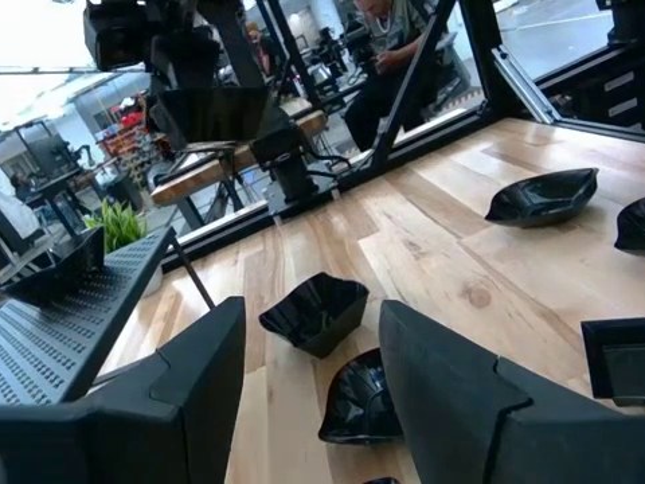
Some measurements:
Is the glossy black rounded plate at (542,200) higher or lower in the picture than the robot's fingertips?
In the picture, the glossy black rounded plate at (542,200) appears higher than the robot's fingertips.
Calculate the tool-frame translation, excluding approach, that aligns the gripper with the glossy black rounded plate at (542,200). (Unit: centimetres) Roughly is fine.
It's 24 cm to the right and 5 cm down in the gripper's frame.
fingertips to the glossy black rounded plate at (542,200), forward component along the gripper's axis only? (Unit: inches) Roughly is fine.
12 in ahead.
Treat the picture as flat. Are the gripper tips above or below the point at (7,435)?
In the picture, the gripper tips are above the point at (7,435).
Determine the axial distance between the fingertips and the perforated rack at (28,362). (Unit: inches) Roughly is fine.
7 in along the approach axis.
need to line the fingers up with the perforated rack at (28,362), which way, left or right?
Left!
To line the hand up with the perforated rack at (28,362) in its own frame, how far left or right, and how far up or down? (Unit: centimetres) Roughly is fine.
Aligning the claw with the perforated rack at (28,362) in gripper coordinates takes 20 cm to the left and 14 cm down.
